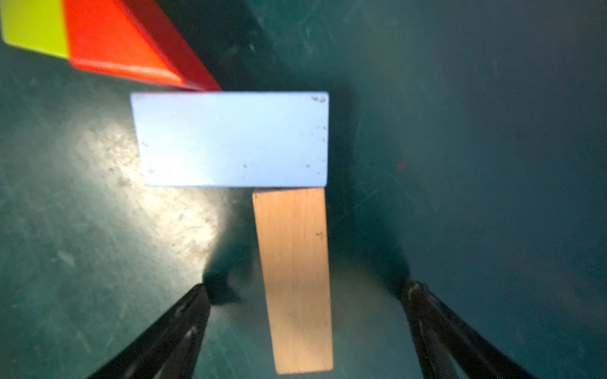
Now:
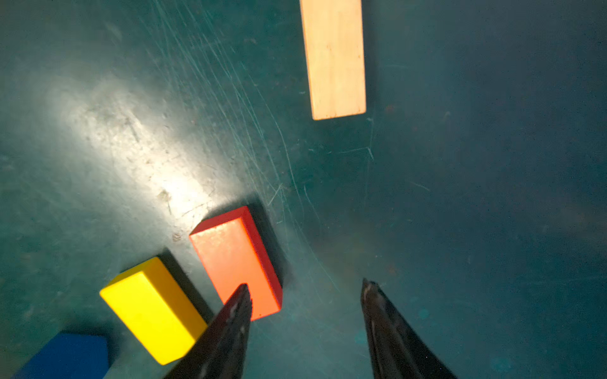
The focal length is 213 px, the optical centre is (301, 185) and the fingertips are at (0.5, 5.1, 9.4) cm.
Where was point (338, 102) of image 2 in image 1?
[302, 361]
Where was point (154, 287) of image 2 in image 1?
out of view
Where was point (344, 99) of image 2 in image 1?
[309, 358]
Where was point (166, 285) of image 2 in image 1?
out of view
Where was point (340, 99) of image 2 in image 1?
[305, 358]
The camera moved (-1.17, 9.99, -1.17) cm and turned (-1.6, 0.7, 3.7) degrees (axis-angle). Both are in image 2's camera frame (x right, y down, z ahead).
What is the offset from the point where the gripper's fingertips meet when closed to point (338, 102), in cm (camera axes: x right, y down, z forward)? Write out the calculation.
In image 1: (302, 361)
Lens distortion: small
Corrected for the turn = (302, 361) rotated by (1.6, -0.7, -3.7) degrees = (310, 351)
Shift in y = 351 - 102 = 249 px
Pixels from centre = 351 - 185 = 166 px
Depth = (focal length * move down - pixels from centre * move ahead) / shift = (213 * 9.99 - 166 * (-1.17)) / 249 = (2127.87 - (-194.22)) / 249 = 2322.09 / 249 = 9.3 cm
Right of the camera ~ 1.6 cm
Down from the camera ~ -3.4 cm
From the fingertips = (right, down, depth) - fingertips = (1.6, -3.4, 9.3) - (0.5, 5.1, 9.4) = (1.1, -8.5, -0.1) cm
Between the fingers? no
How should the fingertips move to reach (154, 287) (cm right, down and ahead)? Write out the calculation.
In image 1: out of view, so can't triangulate
Depth by eye ~ 12.2 cm
Right of the camera ~ -8.4 cm
Down from the camera ~ 5.5 cm
From the fingertips = (right, down, depth) - fingertips = (-8.4, 5.5, 12.2) - (0.5, 5.1, 9.4) = (-8.9, 0.4, 2.8) cm
Between the fingers? no
